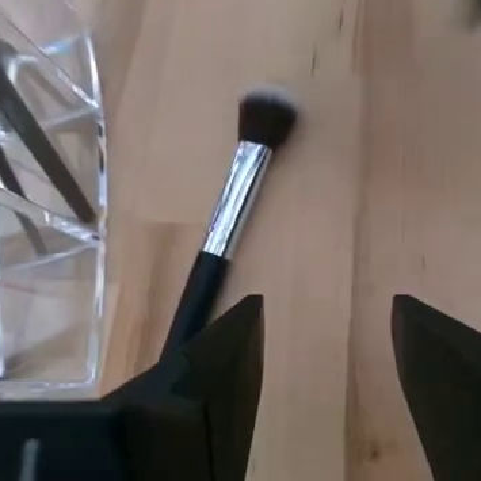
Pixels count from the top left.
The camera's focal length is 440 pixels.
Compute the lateral displacement of the thin dark-handled makeup brush at pixel (267, 109) from the center of the fingertips. I need it in cm. A rough figure will do. Spell it out. Answer: left: two centimetres
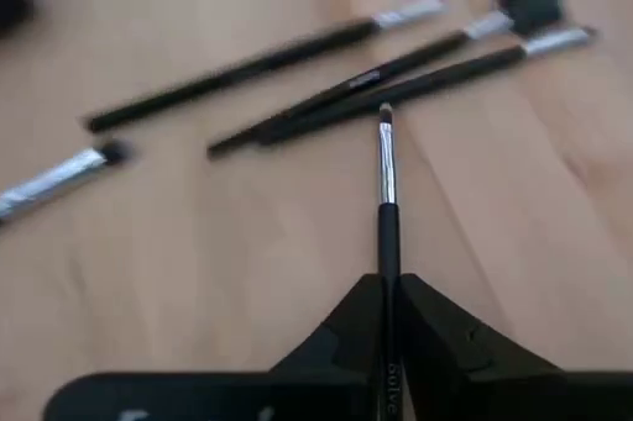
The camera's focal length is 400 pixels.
Compute the lateral displacement of the silver ferrule at pixel (19, 198) from the center of the fingertips. I need it in cm. A rough figure will do. Spell it out. Answer: left: nine centimetres
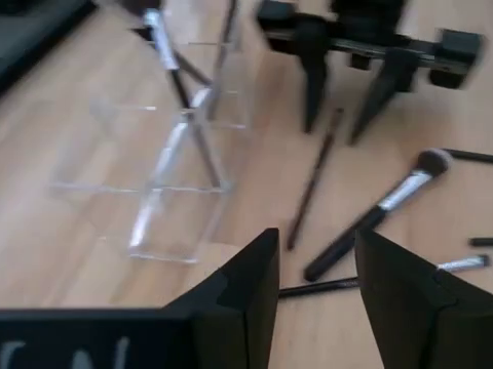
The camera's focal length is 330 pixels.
Compute the lateral displacement of the fluffy-tipped silver-ferruled brush at pixel (431, 167) from the center of the fingertips. I need it in cm. A rough figure will do. Spell it out. Answer: right: nine centimetres
